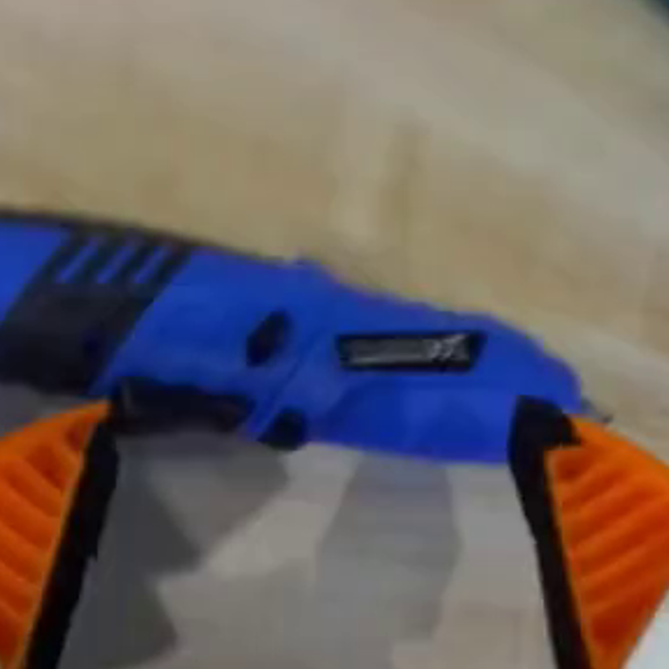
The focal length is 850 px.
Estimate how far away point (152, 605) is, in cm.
23.6
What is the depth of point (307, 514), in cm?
25.9
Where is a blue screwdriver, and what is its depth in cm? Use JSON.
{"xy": [203, 356], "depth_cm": 20.0}
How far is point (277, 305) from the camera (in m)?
0.20
